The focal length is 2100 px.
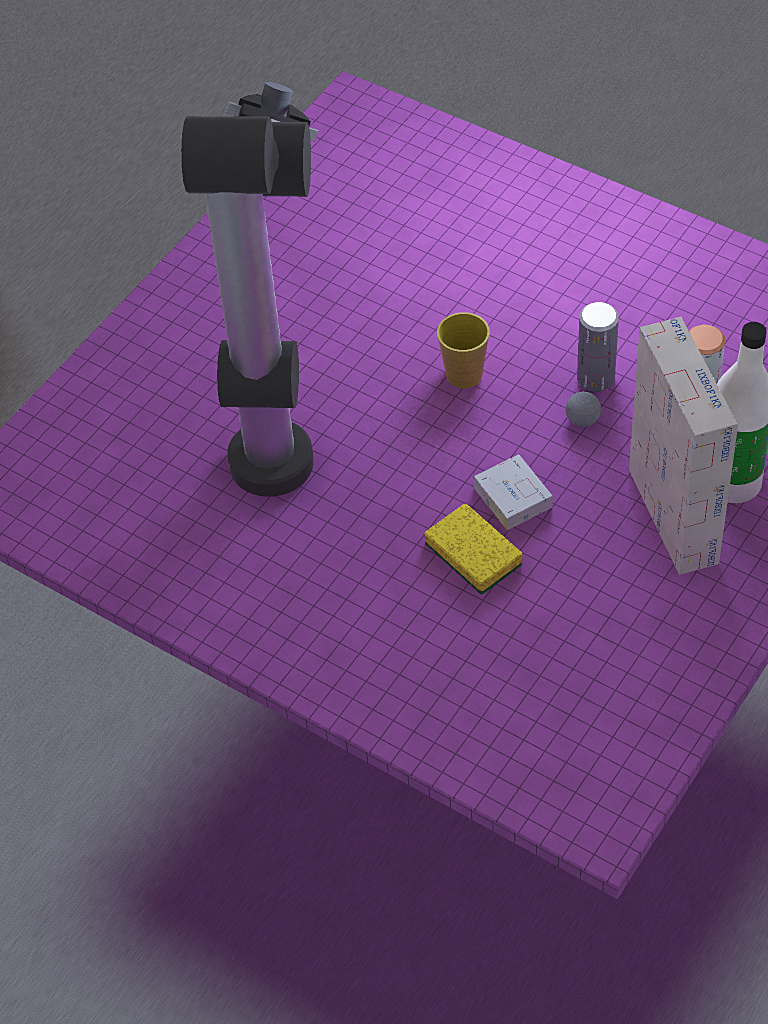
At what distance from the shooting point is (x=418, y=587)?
2.743 m

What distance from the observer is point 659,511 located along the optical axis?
2747mm

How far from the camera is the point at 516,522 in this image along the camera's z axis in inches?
109.82

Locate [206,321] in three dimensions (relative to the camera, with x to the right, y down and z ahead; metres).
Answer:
(-0.257, -0.276, 3.044)

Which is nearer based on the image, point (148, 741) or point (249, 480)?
point (249, 480)

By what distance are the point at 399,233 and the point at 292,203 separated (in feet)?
0.580

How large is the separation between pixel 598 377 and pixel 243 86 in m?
1.649

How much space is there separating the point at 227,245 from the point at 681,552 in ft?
2.315

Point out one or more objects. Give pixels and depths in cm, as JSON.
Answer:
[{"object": "cup", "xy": [463, 348], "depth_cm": 295.3}, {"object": "box", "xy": [513, 492], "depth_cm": 279.6}]

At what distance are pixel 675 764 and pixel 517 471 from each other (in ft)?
1.560

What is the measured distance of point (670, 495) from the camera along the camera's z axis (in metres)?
2.676

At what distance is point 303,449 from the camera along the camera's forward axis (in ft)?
9.341

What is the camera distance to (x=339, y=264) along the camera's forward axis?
3100mm

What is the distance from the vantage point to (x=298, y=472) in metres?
2.827

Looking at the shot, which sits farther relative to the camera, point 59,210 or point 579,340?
point 59,210

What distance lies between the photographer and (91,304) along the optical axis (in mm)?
3936

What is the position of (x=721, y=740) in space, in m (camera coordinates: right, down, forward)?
(0.532, 0.360, 3.307)

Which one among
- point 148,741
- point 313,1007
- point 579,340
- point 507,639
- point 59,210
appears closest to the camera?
point 507,639
